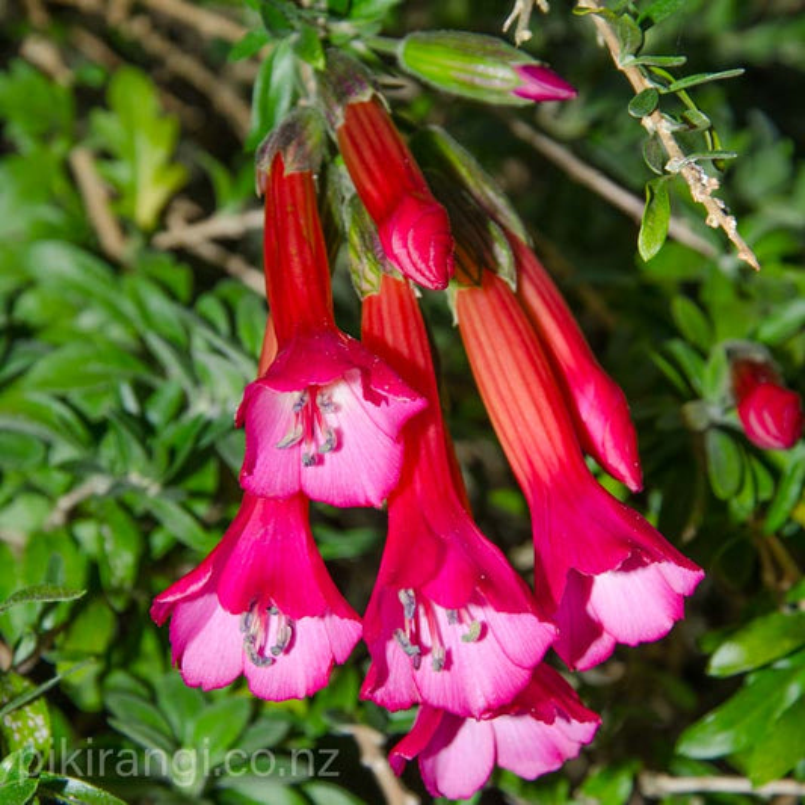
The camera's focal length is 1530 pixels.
- Based on this photo, what's the distance between the flower bud seen at (479, 68) and the flower cluster seen at (411, 465)?
- 59 mm.
- Based on this photo, what's the distance between the green leaf seen at (139, 147) and the red flower tube seen at (438, 561)?
- 132 mm.
- Could you figure out which of the red flower tube seen at (438, 561) and the brown branch seen at (606, 186) is farther away?
- The brown branch.
- the brown branch seen at (606, 186) how wide
- 3 mm.
- how wide would u say the flower bud seen at (479, 68) is
- 9 mm.
- What's the actual width across the green leaf seen at (139, 147)?
- 15 mm.
- In the real world, how wide is the flower cluster?
- 65 mm.
